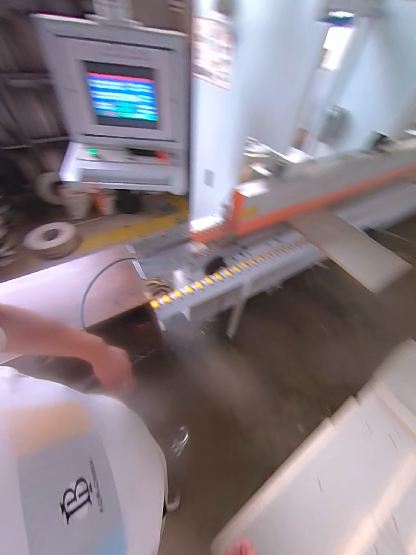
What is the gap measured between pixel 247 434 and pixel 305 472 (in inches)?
23.84

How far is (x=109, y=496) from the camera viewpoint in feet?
0.752

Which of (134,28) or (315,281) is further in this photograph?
(315,281)

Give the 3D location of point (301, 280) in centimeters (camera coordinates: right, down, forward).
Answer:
(95.9, 2.6, 211.6)

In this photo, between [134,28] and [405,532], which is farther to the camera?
[134,28]

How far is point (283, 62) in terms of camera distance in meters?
1.025

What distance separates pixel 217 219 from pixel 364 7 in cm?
127.9

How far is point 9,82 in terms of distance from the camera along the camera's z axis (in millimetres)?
1570

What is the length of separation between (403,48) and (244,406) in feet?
7.420

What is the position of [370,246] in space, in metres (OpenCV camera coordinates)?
(0.892, -0.171, 1.127)

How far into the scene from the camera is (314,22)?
90.5cm

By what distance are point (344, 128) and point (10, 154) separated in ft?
9.190

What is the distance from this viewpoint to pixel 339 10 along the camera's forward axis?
104.1cm

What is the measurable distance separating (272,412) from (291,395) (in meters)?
0.189

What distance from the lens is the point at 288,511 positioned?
0.737 metres

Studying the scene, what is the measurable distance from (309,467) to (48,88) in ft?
9.792

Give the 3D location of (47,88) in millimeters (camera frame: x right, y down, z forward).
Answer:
(-1308, -1542, 1678)

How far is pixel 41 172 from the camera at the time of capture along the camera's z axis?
2.101 metres

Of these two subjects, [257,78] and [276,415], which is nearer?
[257,78]

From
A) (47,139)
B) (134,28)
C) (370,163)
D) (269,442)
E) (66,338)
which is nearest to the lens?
(66,338)

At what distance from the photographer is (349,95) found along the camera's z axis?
1.313 meters

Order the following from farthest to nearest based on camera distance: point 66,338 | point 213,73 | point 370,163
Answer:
1. point 370,163
2. point 213,73
3. point 66,338

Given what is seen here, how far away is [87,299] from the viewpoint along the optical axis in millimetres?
789
